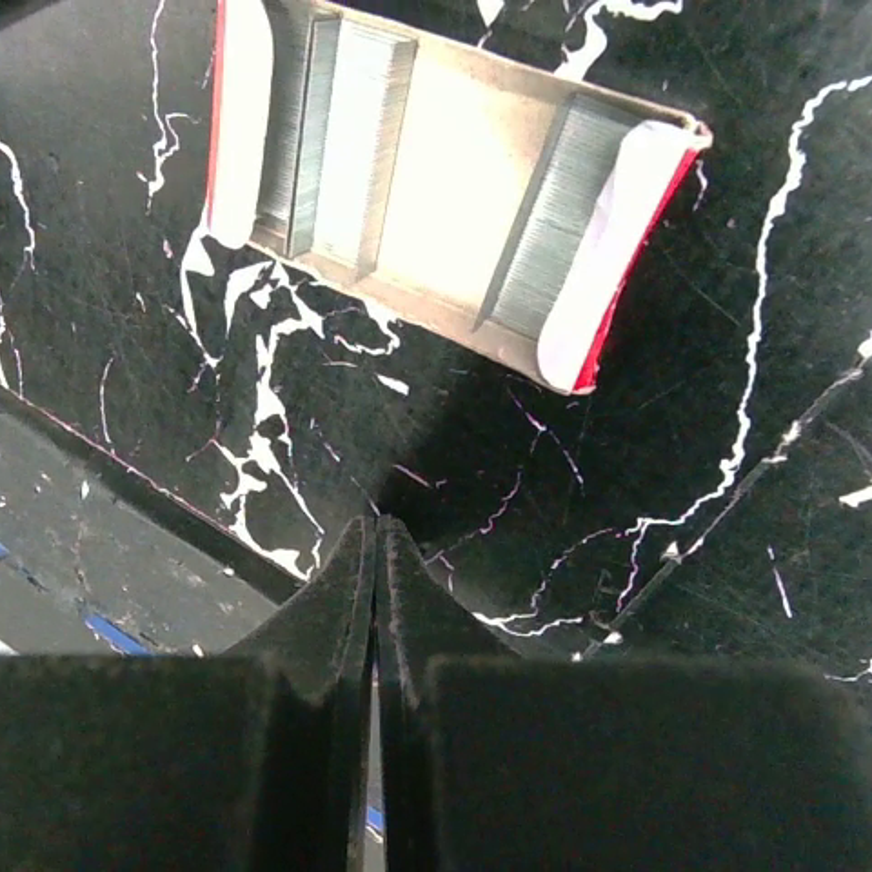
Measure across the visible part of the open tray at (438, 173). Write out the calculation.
Actual size ≈ 6.8 cm
Opposite edges: (210, 123), (637, 256)
Size in the image = √((637 − 210)² + (256 − 123)²) = 447 px
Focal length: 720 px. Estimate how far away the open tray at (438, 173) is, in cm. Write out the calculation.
Distance from the camera = focal length × actual size / size in the image = 720 × 6.8 / 447 = 11.0 cm
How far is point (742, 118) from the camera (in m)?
0.088
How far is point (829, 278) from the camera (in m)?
0.093
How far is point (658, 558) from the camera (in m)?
0.126
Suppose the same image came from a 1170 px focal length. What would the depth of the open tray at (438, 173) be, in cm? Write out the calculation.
Distance from the camera = focal length × actual size / size in the image = 1170 × 6.8 / 447 = 17.8 cm
